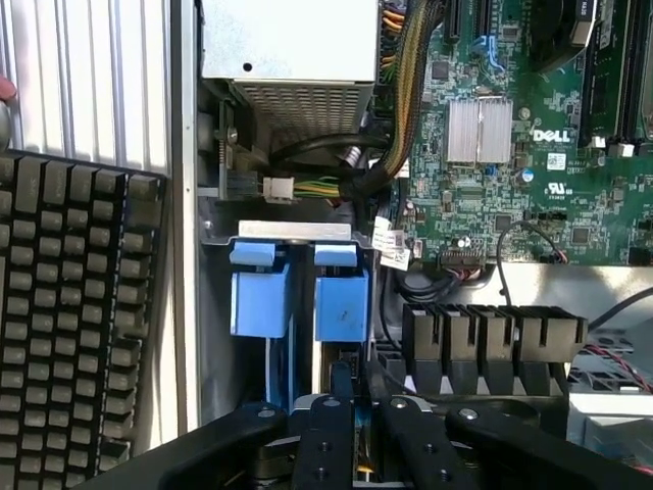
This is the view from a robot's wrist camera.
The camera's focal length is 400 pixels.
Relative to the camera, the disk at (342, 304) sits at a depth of 0.16 metres.
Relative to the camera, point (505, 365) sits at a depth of 0.23 metres.
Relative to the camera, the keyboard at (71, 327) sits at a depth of 0.29 metres.
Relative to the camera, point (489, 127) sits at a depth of 0.28 metres.
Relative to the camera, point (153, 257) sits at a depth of 0.30 metres.
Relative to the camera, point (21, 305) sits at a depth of 0.29 metres.
